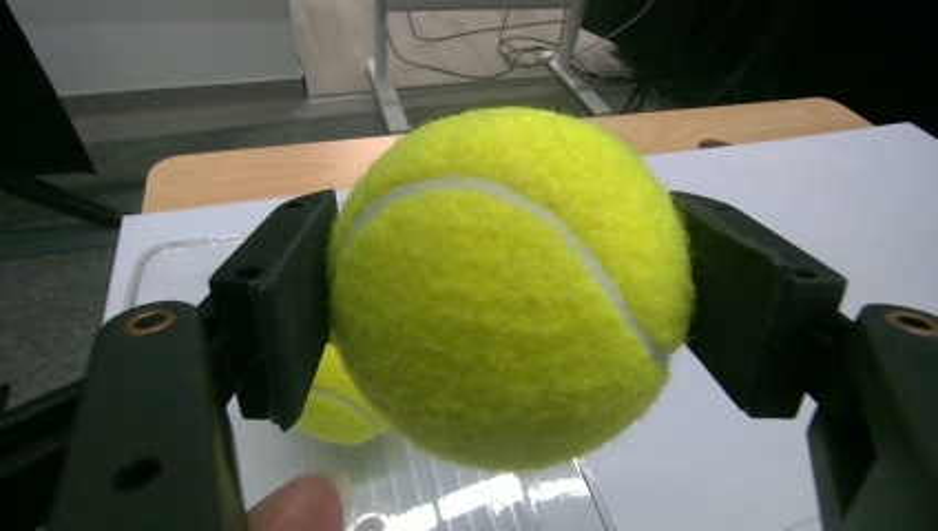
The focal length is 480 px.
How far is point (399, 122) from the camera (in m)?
1.602
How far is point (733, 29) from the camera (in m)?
1.535
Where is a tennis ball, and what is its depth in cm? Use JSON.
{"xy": [512, 288], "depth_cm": 7.6}
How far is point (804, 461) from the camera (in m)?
0.262
